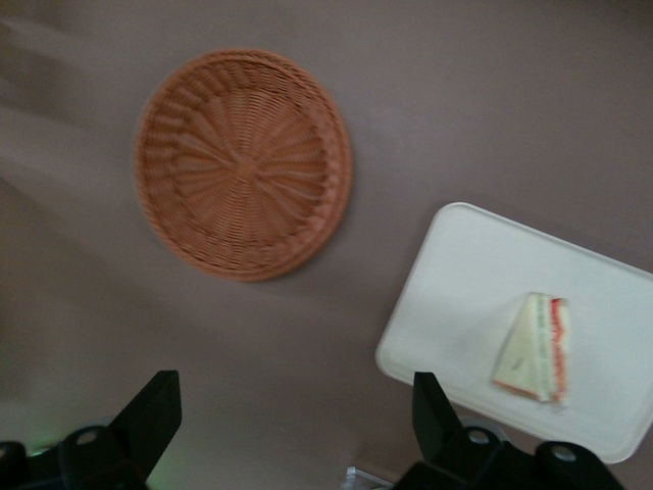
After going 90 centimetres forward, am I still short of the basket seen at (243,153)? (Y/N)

N.

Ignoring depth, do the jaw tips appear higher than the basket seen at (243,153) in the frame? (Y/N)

N.

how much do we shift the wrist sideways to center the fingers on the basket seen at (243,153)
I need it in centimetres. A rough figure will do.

10 to the left

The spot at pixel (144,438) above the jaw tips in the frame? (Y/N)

N.

